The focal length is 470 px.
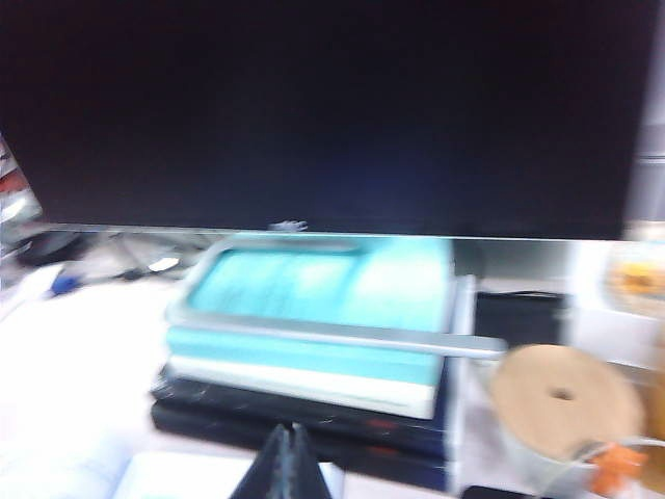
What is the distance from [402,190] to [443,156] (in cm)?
4.1

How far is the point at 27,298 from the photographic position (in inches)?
26.93

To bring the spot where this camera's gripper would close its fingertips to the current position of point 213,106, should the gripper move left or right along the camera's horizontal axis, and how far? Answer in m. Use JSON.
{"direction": "left", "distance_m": 0.084}

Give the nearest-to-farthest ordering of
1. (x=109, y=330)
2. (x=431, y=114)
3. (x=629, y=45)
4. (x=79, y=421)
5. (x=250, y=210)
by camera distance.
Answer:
(x=629, y=45), (x=431, y=114), (x=250, y=210), (x=79, y=421), (x=109, y=330)

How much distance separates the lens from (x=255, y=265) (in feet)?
1.671

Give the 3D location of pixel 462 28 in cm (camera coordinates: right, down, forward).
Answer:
(7.4, -13.0, 28.2)

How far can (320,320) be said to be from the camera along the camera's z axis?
0.430 m

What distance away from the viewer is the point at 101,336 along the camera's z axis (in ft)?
1.970

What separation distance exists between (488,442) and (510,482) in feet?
0.127

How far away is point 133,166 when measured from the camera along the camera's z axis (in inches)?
16.04

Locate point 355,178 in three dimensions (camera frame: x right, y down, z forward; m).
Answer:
(0.013, -0.054, 0.363)

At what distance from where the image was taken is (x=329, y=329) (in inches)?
16.52

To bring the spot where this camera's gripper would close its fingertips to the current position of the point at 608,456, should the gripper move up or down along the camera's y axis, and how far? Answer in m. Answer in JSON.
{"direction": "down", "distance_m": 0.098}

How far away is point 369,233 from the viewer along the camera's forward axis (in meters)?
0.394

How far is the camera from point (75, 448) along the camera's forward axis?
0.444m

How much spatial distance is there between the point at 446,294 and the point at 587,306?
0.115 m

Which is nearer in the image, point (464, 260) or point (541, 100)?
point (541, 100)

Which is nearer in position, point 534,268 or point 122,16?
point 122,16

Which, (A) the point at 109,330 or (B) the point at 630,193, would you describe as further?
(A) the point at 109,330

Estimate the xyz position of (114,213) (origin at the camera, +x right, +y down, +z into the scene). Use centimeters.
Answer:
(-21.2, -3.3, 44.9)

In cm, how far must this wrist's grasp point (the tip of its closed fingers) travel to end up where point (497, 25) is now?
26.7

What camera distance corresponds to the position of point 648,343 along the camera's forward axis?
370 mm

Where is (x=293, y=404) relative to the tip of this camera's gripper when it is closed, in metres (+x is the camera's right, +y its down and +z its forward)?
(-0.031, 0.103, 0.328)

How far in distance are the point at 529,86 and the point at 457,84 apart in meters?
0.043

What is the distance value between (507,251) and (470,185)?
0.255m

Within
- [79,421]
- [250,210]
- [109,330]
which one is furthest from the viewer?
[109,330]

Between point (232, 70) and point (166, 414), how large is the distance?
32.3 centimetres
